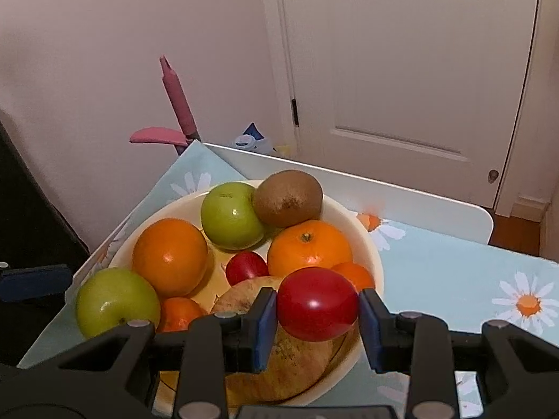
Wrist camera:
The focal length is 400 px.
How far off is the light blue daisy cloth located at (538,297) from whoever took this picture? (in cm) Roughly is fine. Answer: 26 cm
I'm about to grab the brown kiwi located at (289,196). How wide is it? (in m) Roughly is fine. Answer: 0.05 m
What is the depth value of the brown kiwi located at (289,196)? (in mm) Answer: 255 mm
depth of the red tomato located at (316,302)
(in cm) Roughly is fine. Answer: 13 cm
